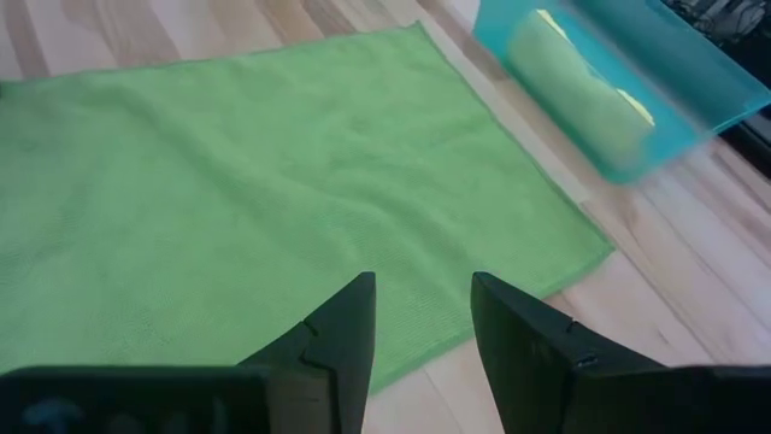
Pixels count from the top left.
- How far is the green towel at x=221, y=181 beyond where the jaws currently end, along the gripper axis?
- Close to 175 millimetres.
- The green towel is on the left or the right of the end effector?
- Pretty sure it's left.
